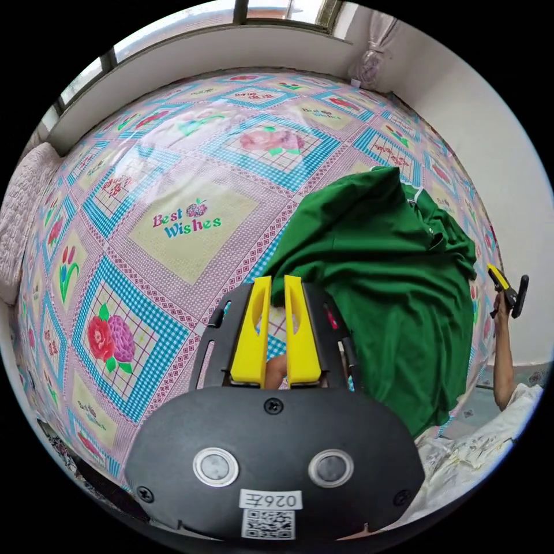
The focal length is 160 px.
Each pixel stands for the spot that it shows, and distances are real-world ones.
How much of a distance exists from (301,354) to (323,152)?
411 mm

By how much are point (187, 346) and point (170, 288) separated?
9.1 cm

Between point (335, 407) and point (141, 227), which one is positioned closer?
point (335, 407)

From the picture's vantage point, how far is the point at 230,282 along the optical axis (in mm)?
229

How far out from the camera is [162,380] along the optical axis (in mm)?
189

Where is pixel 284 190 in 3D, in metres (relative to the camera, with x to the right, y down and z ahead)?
(0.006, -0.165, 0.264)

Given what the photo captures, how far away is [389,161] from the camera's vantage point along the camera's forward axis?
0.333 metres

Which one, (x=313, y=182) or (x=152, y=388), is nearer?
(x=152, y=388)

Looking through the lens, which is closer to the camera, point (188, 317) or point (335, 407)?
point (335, 407)

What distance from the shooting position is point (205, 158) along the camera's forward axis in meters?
0.255

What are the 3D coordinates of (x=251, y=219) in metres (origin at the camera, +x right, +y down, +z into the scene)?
(-0.047, -0.102, 0.248)

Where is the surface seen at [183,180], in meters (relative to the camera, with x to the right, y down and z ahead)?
(-0.189, -0.197, 0.243)

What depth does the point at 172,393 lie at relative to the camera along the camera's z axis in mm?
188

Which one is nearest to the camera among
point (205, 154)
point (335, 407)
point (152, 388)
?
point (335, 407)

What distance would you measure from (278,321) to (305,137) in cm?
41.6

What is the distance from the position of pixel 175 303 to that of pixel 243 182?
0.234 metres

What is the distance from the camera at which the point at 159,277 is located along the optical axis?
0.702ft

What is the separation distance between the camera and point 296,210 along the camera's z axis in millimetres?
252

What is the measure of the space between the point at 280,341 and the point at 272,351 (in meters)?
0.019

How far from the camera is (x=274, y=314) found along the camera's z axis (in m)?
0.225

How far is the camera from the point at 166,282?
0.215 meters

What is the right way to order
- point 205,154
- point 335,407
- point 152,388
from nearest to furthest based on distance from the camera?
point 335,407, point 152,388, point 205,154

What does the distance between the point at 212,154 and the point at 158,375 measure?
426 mm
